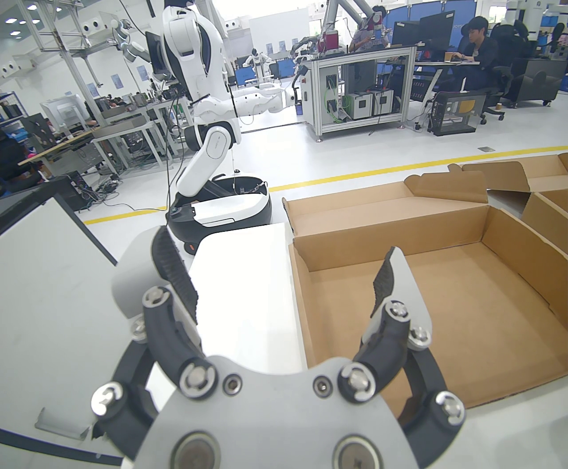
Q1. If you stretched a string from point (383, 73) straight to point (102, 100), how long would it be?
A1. 4.51 metres

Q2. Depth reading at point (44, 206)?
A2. 0.37 metres

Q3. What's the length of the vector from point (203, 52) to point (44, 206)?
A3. 0.94 metres

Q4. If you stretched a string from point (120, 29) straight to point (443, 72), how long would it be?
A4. 4.09 metres

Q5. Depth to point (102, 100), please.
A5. 3.31 metres

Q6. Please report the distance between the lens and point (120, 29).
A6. 2.44 metres

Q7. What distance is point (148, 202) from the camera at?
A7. 2.38 metres

